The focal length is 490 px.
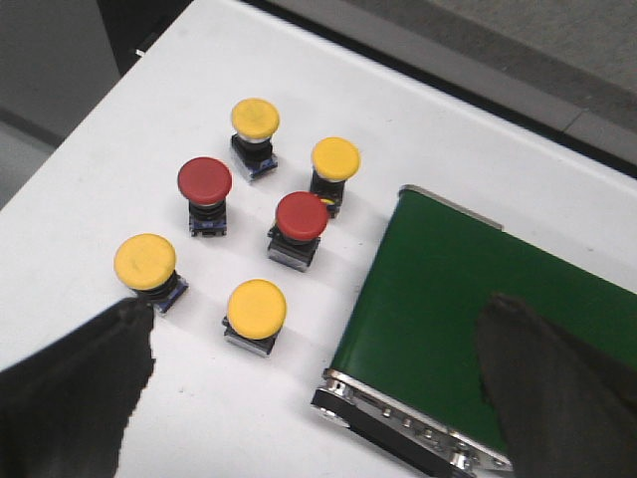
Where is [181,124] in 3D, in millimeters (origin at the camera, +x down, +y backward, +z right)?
(-85, -453, -128)

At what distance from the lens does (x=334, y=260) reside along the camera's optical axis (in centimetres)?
41.7

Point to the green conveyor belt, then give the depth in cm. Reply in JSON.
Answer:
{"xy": [468, 310], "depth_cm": 34.2}

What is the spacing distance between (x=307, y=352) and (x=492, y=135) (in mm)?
293

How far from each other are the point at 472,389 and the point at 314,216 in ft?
0.51

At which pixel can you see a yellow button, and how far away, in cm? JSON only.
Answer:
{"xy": [256, 310], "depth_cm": 31.4}

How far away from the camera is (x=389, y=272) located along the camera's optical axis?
0.35 metres

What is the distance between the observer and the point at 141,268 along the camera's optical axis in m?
0.32

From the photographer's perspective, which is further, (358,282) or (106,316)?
(358,282)

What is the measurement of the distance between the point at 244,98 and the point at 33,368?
426 millimetres

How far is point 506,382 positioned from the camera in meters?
0.10

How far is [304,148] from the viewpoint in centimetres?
46.2

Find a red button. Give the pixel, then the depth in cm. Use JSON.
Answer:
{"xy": [301, 215], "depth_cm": 34.9}

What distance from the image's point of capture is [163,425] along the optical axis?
1.128 ft

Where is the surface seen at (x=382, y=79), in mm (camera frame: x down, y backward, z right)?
(-145, -515, 67)

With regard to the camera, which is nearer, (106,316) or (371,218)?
(106,316)

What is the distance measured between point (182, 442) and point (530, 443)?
11.91 inches

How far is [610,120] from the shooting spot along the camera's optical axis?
47.0cm

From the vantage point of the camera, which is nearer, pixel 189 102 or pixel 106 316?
pixel 106 316

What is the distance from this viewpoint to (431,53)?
496 millimetres
